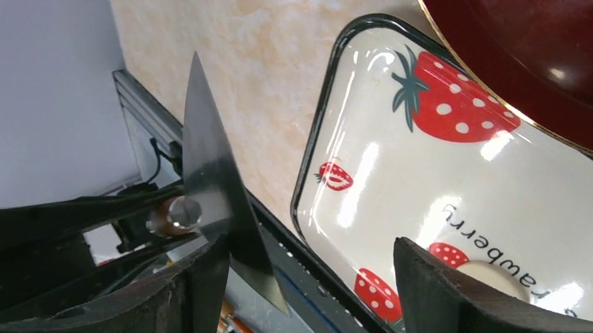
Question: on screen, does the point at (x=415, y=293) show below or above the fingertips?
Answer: Below.

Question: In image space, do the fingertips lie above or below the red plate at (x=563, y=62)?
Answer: Below.

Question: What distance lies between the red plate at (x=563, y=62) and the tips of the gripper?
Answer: 5.9 inches.

